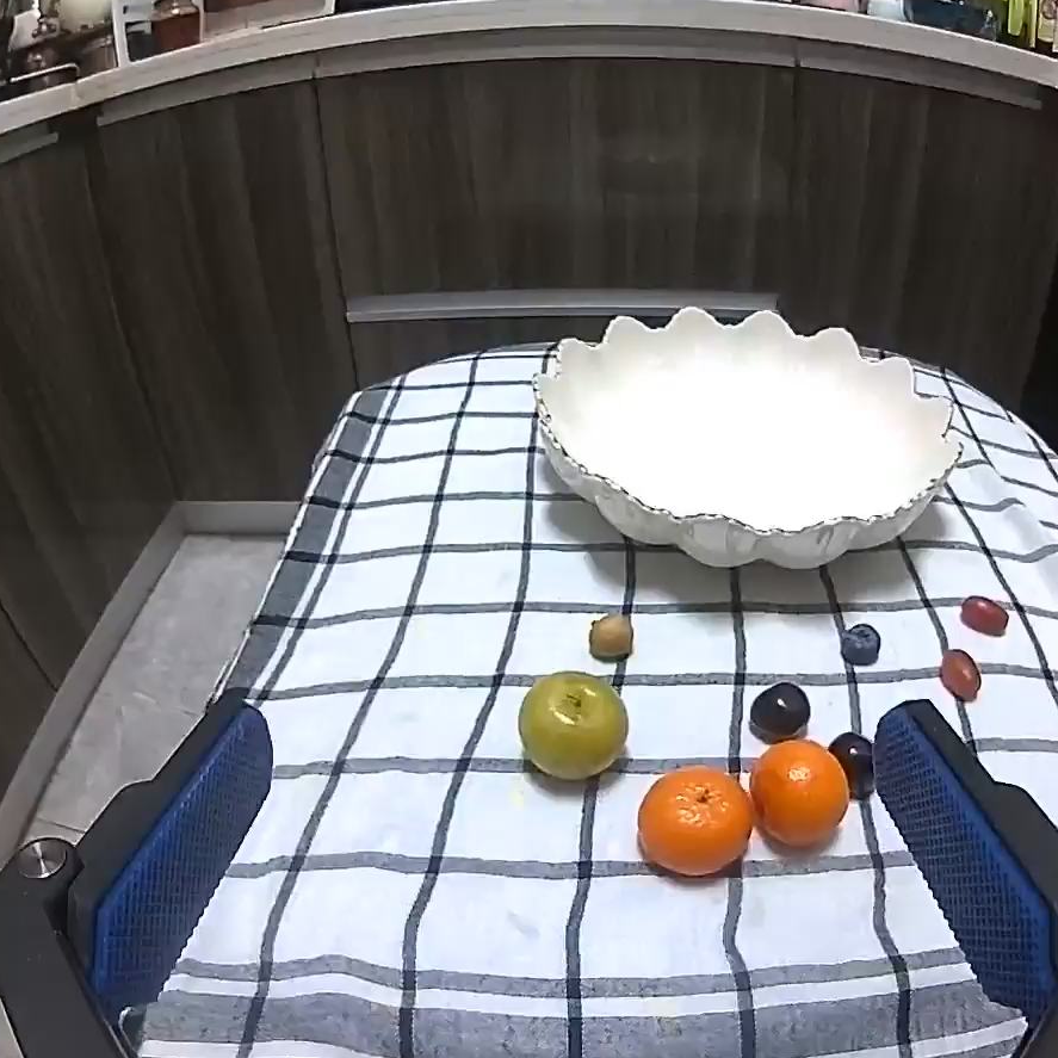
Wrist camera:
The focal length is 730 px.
Moving the blueberry over to the checked cloth at pixel 462,975 requires a horizontal shift in the frame to the left.
Considering only the image's vertical axis, the way the blueberry lies from the white scalloped bowl at pixel 748,449 is down.
the depth move for the white scalloped bowl at pixel 748,449 to reach the checked cloth at pixel 462,975, relative to the camera, is closer
Vertical direction in the photo, the green apple to the checked cloth at pixel 462,975: down.
If the checked cloth at pixel 462,975 were picked up and set down at the white scalloped bowl at pixel 748,449, it would have traveled across the image to the right.
For the green apple to get to the blueberry, it must be dragged across the image to the right.
Distance to the camera of the checked cloth at pixel 462,975, compared with the blueberry: closer.
